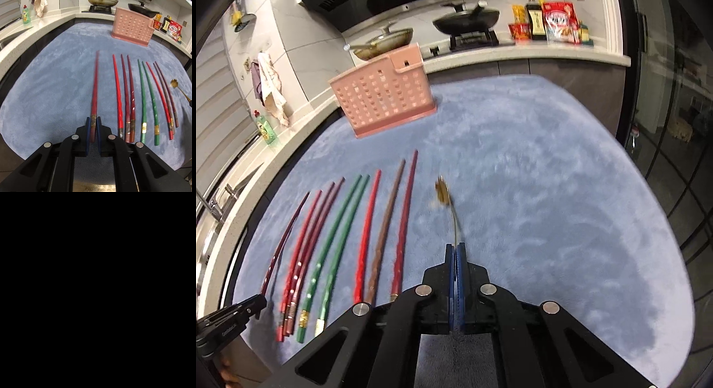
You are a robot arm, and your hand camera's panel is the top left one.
How much distance separates the camera from the blue mat at pixel column 46, row 91?
Answer: 6.3 in
How much distance separates the camera from the pink perforated utensil basket at pixel column 133, row 31?
Answer: 11.3 in
How much distance separates the camera from the surface at column 158, row 125?
Answer: 5.5 in
How much distance separates the camera from the surface at column 137, row 106?
Answer: 6.4 in
